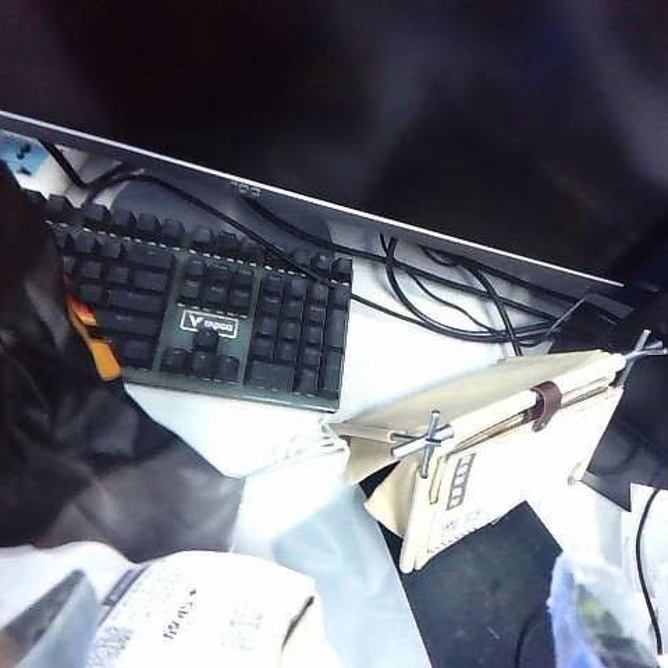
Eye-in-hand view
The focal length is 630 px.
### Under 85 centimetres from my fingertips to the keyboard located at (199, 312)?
Yes

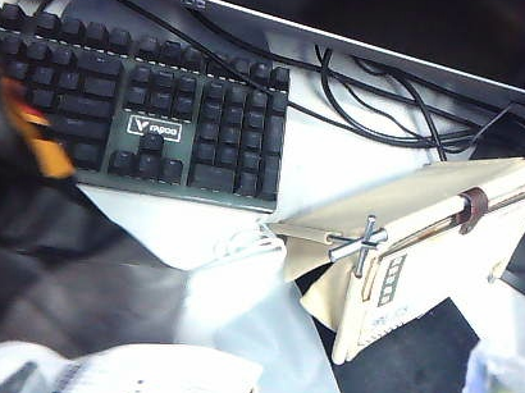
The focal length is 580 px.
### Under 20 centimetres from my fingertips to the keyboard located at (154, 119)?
No

